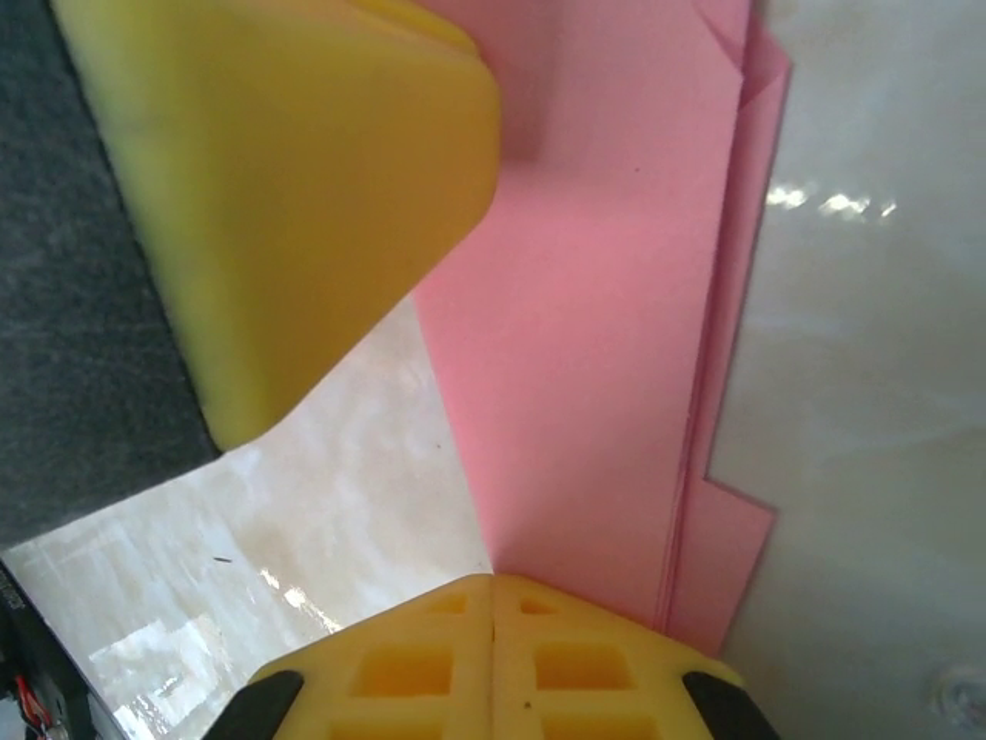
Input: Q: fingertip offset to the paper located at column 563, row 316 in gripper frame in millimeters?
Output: right: 8; up: 47; forward: 2
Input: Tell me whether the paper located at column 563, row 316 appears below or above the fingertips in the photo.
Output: above
